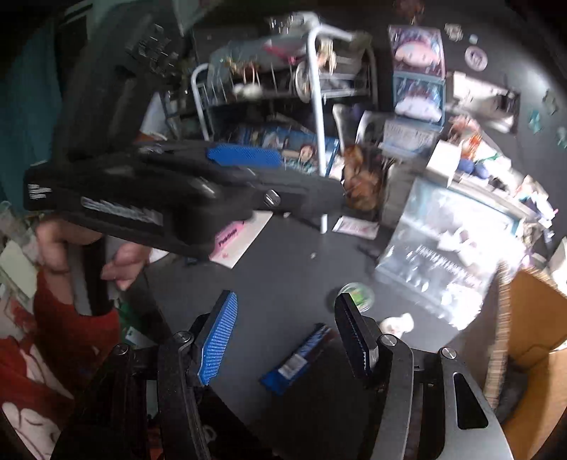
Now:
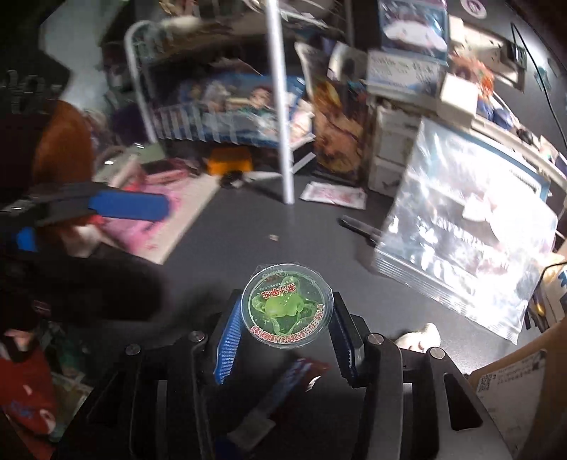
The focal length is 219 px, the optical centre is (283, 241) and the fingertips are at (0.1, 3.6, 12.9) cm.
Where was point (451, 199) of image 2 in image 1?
[430, 235]
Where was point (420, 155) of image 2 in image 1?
[411, 204]
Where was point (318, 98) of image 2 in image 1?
[348, 156]
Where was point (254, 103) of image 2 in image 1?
[302, 158]
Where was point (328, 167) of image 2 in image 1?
[353, 206]
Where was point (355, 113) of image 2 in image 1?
[374, 167]
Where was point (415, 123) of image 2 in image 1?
[413, 180]
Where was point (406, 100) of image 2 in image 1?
[408, 162]
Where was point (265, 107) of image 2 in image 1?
[310, 161]
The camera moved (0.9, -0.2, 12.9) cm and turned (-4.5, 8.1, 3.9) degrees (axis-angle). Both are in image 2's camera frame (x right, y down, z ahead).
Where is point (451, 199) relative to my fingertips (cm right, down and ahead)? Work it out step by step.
Match in image 1: (430, 235)
Lens distortion: too large to triangulate
Depth ≈ 16.9 cm
Right of the camera ≈ 17.0 cm
Down from the camera ≈ -4.2 cm
Offset = (right, down, depth) − fingertips = (17.0, -4.2, 16.9) − (0.1, 3.6, 12.9) = (16.9, -7.8, 4.0) cm
Is that point where the fingertips would close? no
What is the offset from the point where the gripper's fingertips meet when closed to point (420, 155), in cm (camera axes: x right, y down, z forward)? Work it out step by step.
Match in image 1: (411, 204)
Lens distortion: too large to triangulate
Depth ≈ 17.7 cm
Right of the camera ≈ 14.0 cm
Down from the camera ≈ -8.8 cm
Offset = (right, down, depth) − fingertips = (14.0, -8.8, 17.7) − (0.1, 3.6, 12.9) = (13.9, -12.4, 4.8) cm
Is that point where the fingertips would close? no
